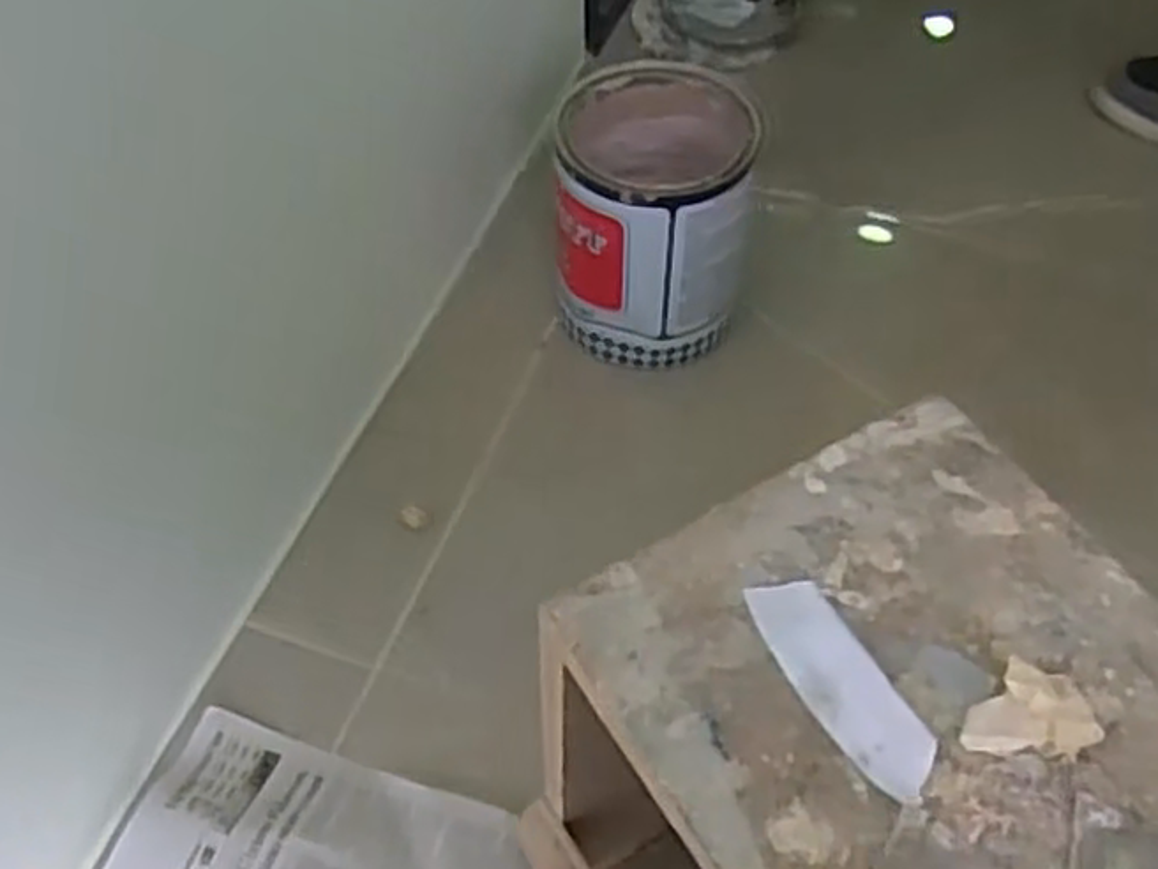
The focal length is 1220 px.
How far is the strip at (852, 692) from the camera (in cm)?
48.0
